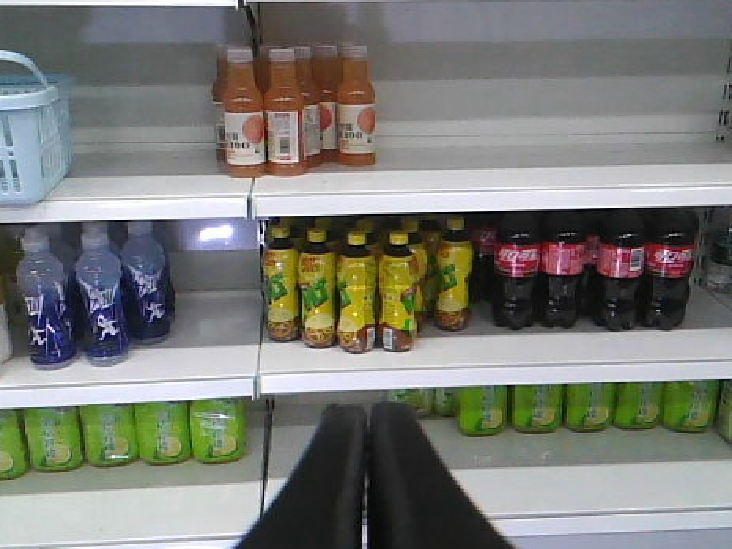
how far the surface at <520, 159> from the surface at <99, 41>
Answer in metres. Roughly 0.77 meters.
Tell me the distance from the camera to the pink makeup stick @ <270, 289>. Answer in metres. I can't tell, because I don't see any pink makeup stick.
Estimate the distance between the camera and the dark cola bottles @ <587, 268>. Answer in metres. Maybe 1.40 meters.
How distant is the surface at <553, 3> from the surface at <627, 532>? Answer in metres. Close to 0.94 meters.
